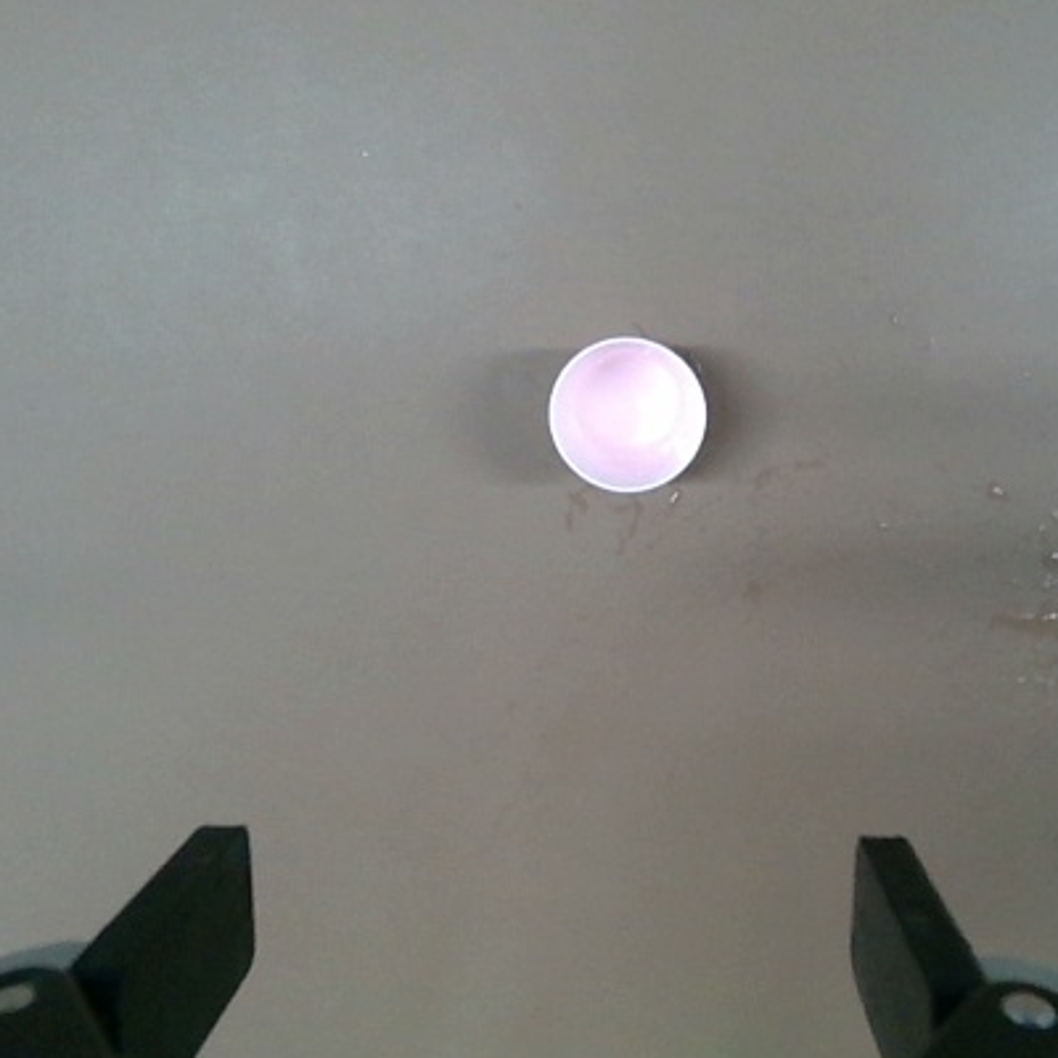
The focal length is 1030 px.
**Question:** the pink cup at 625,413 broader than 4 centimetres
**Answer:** Yes

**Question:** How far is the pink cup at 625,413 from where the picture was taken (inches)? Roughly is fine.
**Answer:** Around 22 inches

